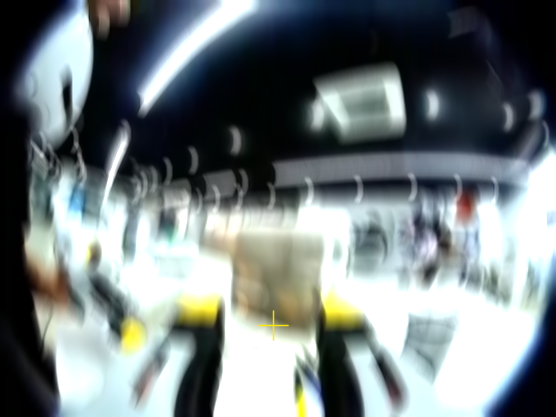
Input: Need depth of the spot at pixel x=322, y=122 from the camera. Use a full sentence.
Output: The camera sees the spot at pixel x=322, y=122 at a depth of 8.1 ft.
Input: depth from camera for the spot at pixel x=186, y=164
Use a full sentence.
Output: The camera is separated from the spot at pixel x=186, y=164 by 14.6 ft.
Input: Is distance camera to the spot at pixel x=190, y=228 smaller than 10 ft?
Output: no
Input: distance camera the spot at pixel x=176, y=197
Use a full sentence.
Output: The estimated depth of the spot at pixel x=176, y=197 from the camera is 18.8 ft.
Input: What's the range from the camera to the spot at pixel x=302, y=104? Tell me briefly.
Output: The spot at pixel x=302, y=104 sits 7.1 ft from the camera.
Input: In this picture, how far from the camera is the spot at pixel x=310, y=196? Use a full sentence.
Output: The range from the camera to the spot at pixel x=310, y=196 is 19.9 ft.
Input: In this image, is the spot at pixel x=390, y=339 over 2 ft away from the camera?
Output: no
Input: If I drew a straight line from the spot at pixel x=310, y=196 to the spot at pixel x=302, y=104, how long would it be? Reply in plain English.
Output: Straight-line distance, the spot at pixel x=310, y=196 to the spot at pixel x=302, y=104: 13.5 ft.
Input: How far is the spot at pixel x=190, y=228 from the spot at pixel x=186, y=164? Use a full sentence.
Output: The spot at pixel x=190, y=228 and the spot at pixel x=186, y=164 sit about 7.4 ft from each other.
